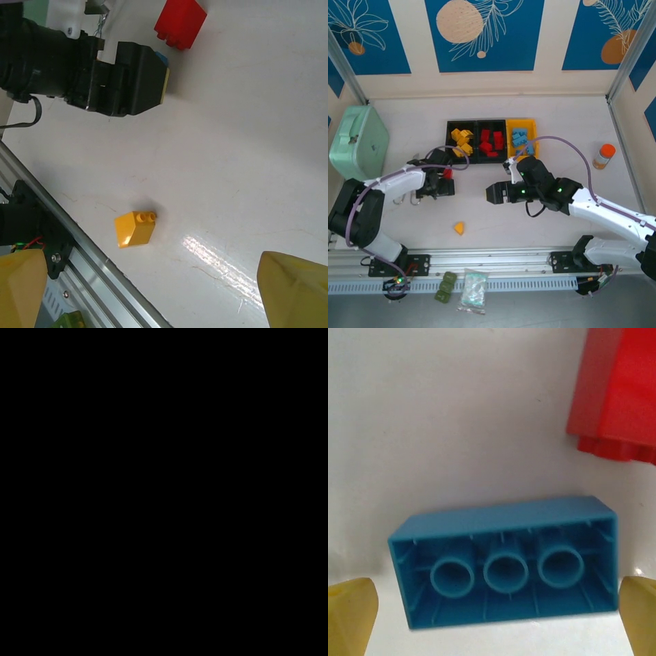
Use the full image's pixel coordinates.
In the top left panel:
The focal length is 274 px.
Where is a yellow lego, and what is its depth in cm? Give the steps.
Location: (135, 227)
Edge pixels: (116, 231), (154, 225)
Apparent size = sqrt((154 - 116)^2 + (231 - 225)^2) = 38 px
Actual size ≈ 4.0 cm
Distance = focal length * actual size / apparent size = 274 * 4.0 / 38 = 28.8 cm
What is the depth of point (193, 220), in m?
0.26
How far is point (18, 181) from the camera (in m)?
0.49
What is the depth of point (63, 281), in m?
0.38
